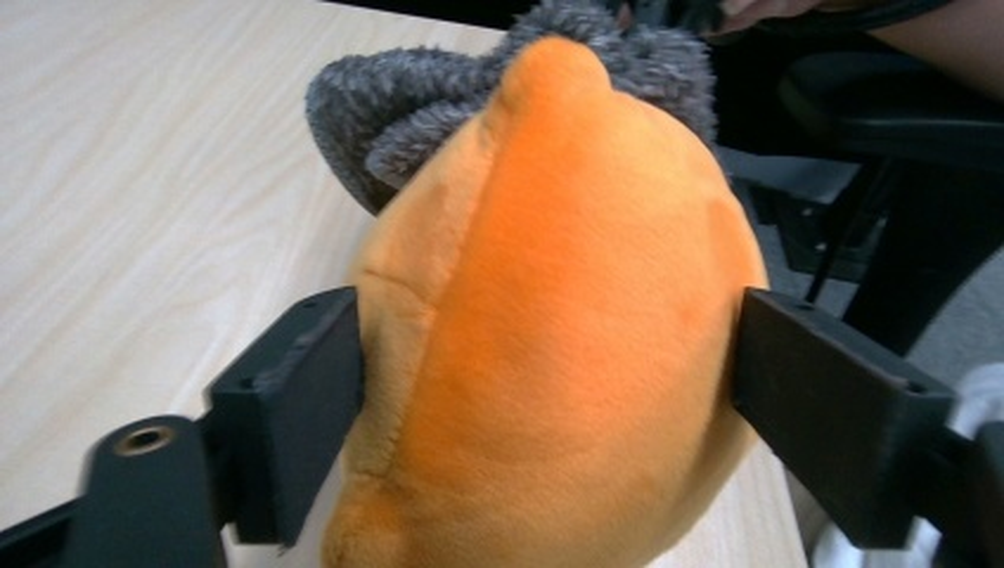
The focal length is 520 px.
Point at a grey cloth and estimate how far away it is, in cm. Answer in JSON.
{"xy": [391, 100], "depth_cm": 14.4}
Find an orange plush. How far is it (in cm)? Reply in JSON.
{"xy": [560, 263], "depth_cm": 8.1}
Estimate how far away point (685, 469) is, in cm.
9.1
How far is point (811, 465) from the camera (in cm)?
7.7
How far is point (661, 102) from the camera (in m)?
0.13
